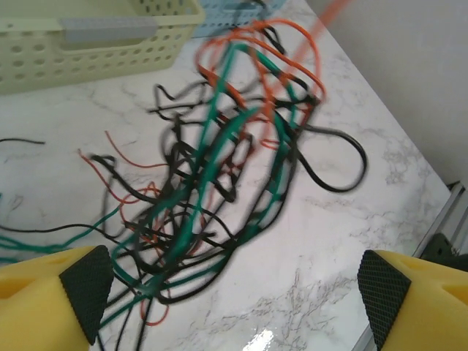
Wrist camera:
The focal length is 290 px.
Would pulling the pale green basket near (57, 42) to the right bring it closer to the centre of the photo?
Answer: yes
If I add a logo on one half, which half keeps it off the part of the pale green basket near (57, 42), left or right?
Answer: right
